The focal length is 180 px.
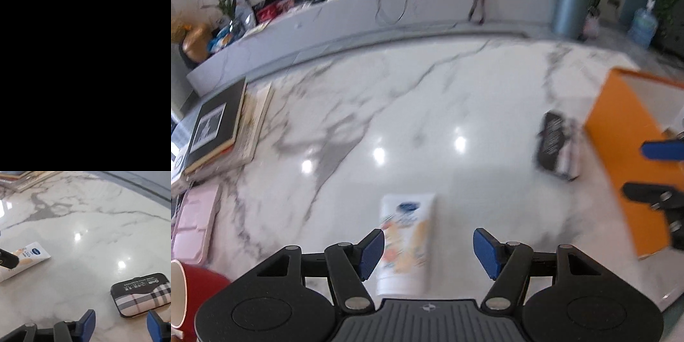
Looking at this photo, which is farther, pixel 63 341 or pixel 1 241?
pixel 1 241

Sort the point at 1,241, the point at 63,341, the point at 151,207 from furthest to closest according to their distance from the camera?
the point at 151,207, the point at 1,241, the point at 63,341

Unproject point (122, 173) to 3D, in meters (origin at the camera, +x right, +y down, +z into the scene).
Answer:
(0.343, -0.865, 1.685)

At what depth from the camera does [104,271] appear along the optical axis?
0.319 meters

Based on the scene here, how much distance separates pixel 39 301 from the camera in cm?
27.7

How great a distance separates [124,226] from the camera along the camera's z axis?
16.16 inches

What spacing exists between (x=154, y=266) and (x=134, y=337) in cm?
15.2

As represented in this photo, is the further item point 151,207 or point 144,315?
point 151,207

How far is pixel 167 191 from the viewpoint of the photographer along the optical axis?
4.819 feet

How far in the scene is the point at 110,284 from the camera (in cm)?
30.2

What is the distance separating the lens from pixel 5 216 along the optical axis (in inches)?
17.07

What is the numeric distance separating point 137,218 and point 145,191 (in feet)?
3.835

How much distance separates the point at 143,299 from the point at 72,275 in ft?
0.420

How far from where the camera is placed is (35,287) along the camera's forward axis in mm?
296

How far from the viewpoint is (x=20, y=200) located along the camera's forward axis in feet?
1.587

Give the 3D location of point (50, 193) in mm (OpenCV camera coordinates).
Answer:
(-111, -185, 508)

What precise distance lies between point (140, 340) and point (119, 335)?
0.108 feet

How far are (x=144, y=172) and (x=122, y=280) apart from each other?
1.617 meters

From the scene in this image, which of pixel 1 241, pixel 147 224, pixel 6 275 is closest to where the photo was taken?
pixel 6 275

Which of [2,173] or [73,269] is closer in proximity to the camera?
[73,269]

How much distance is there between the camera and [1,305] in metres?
0.269

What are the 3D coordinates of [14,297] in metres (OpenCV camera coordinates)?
(-0.121, 0.065, 0.281)

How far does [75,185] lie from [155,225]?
281mm
